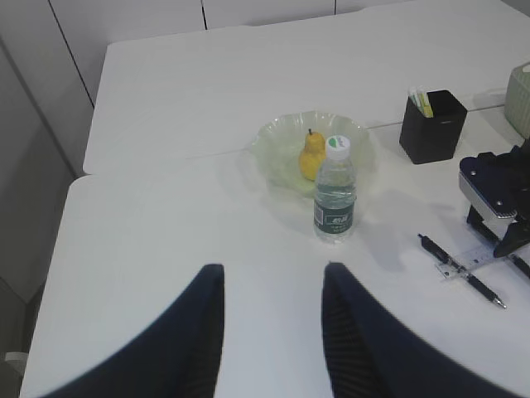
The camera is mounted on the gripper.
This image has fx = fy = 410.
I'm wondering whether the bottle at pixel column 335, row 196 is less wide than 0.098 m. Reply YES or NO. YES
